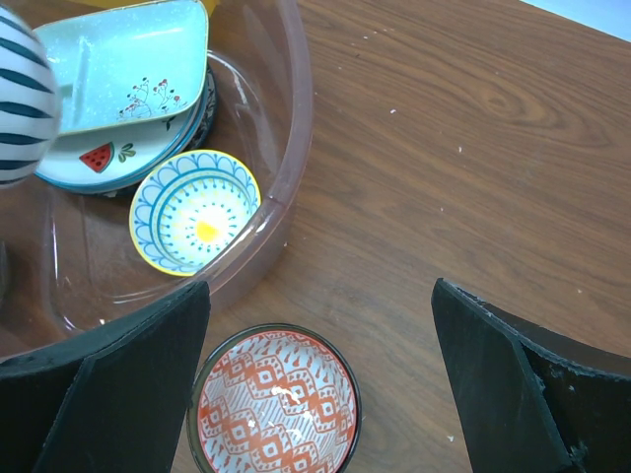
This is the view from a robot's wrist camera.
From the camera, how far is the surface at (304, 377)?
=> 33.0 centimeters
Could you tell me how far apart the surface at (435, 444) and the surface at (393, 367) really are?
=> 7.3 centimeters
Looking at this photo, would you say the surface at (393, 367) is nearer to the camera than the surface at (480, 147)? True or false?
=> true
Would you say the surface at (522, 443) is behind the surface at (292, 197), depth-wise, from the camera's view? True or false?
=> false
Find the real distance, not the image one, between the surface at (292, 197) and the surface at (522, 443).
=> 18.3 centimeters
